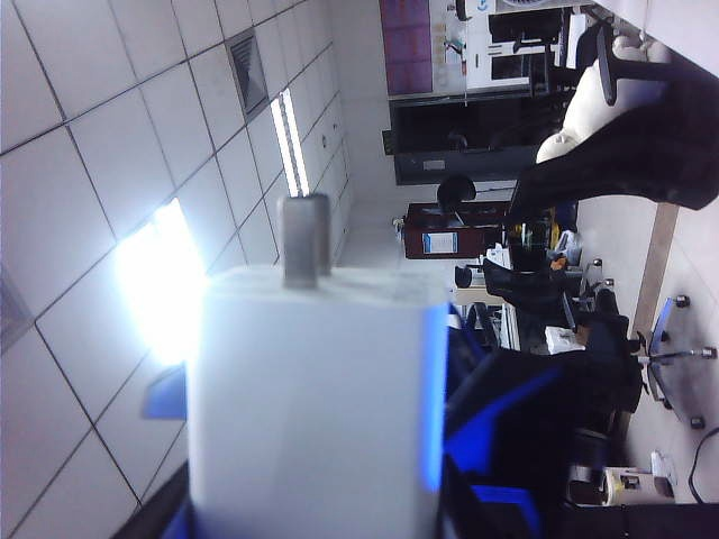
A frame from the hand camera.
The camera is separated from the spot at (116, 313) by 242.7cm.
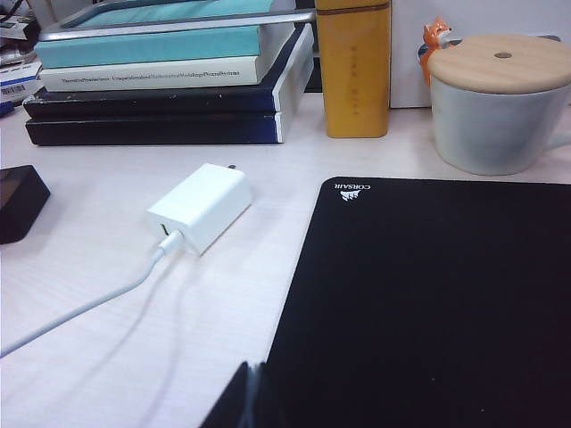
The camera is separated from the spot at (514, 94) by 25.9cm.
